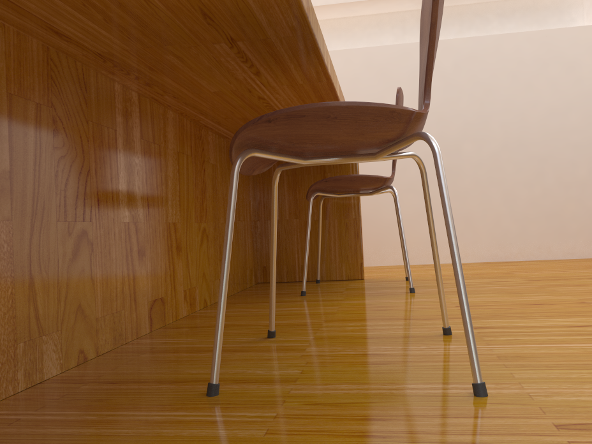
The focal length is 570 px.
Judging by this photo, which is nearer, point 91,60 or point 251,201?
point 91,60

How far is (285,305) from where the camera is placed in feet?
5.53

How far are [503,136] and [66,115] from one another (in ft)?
8.24

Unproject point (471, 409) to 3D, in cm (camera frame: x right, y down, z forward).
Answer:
(21, 22, 68)

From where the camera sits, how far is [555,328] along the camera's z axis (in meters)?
1.14

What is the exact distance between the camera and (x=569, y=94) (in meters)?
2.95

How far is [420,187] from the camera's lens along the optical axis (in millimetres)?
3068

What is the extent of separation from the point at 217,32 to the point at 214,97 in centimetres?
46

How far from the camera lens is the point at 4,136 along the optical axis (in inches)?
33.2

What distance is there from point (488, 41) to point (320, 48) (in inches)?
89.8

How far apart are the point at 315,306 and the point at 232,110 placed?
23.6 inches

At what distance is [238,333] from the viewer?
4.10 ft

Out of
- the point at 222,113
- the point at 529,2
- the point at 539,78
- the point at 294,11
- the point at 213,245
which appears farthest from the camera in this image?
the point at 529,2

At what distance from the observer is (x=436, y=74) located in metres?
3.06

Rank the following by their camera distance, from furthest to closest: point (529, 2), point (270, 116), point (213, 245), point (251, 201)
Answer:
point (529, 2)
point (251, 201)
point (213, 245)
point (270, 116)

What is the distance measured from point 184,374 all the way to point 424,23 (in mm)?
770

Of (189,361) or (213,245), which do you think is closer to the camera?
(189,361)

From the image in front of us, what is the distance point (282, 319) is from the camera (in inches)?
55.7

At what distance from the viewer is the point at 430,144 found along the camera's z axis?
2.61 ft

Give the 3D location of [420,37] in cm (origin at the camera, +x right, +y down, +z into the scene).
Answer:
(24, -36, 111)

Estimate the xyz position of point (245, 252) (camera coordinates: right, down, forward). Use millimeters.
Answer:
(-198, 120, 2238)

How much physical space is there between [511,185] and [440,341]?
7.05 feet

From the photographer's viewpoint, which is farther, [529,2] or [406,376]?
[529,2]
